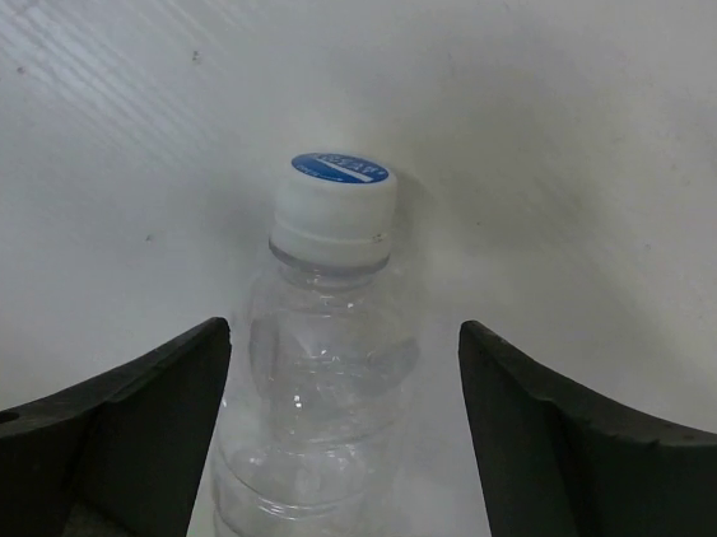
range to the spot at (175, 351): 11.3 cm
lens-to-spot at (483, 374) distance: 11.9 cm
front-most of the spot at (395, 311), the spot at (88, 402): the spot at (88, 402)
farther item, the spot at (679, 339) vs the spot at (357, 192): the spot at (679, 339)
the spot at (219, 29) range from camera: 13.7 cm
Euclidean distance the spot at (219, 29) to the spot at (88, 402): 10.4 cm
